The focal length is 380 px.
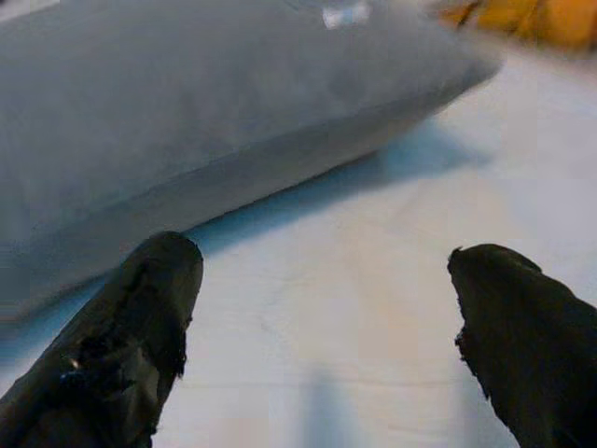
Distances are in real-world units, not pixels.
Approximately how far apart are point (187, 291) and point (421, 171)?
0.792ft

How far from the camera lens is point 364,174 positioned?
29.7cm

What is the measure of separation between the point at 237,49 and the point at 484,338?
0.194 m

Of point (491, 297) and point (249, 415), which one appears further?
point (249, 415)

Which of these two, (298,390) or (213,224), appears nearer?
(298,390)

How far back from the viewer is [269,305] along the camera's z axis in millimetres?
241

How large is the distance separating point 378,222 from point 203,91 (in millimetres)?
143

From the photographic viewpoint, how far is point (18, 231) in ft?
0.639

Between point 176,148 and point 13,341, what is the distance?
184 mm

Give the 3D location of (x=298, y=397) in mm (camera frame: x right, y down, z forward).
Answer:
(0, 95, 204)

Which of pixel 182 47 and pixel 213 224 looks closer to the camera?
pixel 182 47

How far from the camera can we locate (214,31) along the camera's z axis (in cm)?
21.9

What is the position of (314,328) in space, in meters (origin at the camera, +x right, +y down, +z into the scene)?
(0.010, 0.064, 0.226)

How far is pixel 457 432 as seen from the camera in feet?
0.589

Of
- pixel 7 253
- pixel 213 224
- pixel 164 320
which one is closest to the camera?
pixel 164 320

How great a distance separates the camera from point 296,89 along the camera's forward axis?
210mm

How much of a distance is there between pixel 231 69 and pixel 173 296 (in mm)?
167

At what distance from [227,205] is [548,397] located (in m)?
0.212

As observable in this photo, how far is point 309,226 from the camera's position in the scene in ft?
0.902

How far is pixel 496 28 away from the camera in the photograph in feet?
1.216

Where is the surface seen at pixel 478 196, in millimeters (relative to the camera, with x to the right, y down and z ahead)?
(126, -18, 263)

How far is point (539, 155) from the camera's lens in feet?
0.903

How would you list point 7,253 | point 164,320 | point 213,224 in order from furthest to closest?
point 213,224
point 7,253
point 164,320
